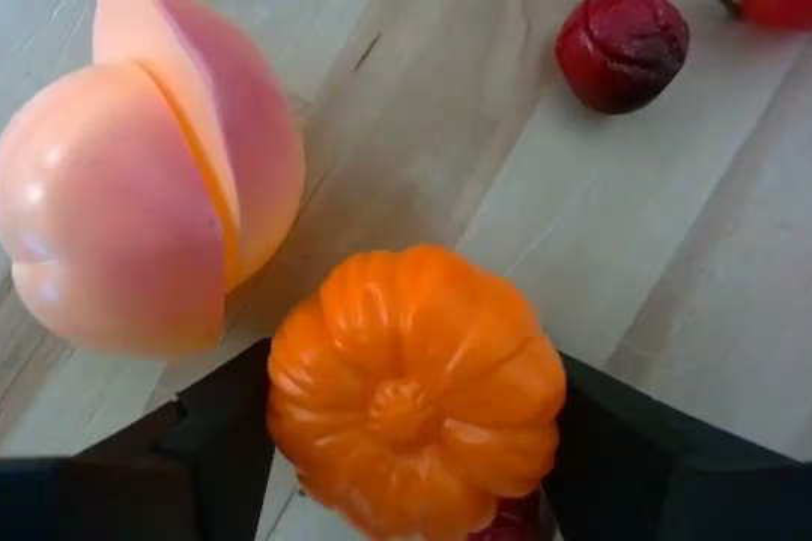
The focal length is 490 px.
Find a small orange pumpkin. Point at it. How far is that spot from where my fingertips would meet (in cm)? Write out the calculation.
Where the fingertips would meet: at (396, 360), depth ≈ 11.0 cm
Small orange pumpkin: at (415, 392), depth ≈ 7.5 cm
Forward = object depth − fingertip depth = 7.5 − 11.0 = -3.5 cm
Right of the fingertips ≈ 0.0 cm
Down from the fingertips ≈ -0.1 cm
Straight-line distance = √(forward² + right² + down²) = √((-3.5)² + 0.0² + (-0.1)²) = 3.5 cm
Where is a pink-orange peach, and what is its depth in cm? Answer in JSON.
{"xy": [145, 196], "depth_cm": 6.9}
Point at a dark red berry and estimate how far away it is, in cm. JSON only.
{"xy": [624, 54], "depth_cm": 9.1}
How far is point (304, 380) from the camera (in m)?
0.08
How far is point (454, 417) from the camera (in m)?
0.07
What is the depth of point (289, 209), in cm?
8.2
